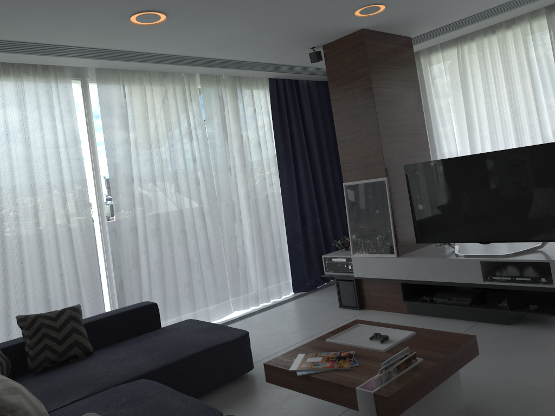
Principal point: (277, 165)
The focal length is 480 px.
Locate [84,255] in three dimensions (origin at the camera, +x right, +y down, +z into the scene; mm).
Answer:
(-1654, 774, 4109)

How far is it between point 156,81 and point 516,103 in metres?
3.60

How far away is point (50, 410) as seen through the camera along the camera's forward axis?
2.45 metres

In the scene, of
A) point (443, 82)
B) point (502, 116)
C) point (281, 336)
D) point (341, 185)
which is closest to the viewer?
point (281, 336)

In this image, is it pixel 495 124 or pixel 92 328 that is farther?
pixel 495 124

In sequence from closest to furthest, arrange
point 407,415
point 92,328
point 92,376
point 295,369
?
1. point 407,415
2. point 295,369
3. point 92,376
4. point 92,328

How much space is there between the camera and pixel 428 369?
7.17 ft

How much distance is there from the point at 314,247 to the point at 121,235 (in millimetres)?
2481

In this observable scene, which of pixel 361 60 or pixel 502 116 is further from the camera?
pixel 502 116

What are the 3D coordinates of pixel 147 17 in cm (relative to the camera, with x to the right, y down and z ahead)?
(-90, -102, 330)

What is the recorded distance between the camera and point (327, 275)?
15.6 feet

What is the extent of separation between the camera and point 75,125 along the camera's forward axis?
4189 millimetres

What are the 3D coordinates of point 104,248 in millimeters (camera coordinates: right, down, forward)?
(-1551, 747, 4301)

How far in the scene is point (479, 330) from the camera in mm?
3530

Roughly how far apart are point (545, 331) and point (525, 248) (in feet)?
2.12

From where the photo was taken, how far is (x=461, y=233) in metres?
3.90

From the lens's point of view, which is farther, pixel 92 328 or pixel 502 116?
pixel 502 116

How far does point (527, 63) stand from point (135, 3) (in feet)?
12.2

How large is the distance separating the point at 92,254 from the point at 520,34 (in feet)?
14.9

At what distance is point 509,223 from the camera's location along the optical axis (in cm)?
362

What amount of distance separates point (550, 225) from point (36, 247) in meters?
3.91

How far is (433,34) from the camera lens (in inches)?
189

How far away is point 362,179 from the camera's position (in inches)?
174
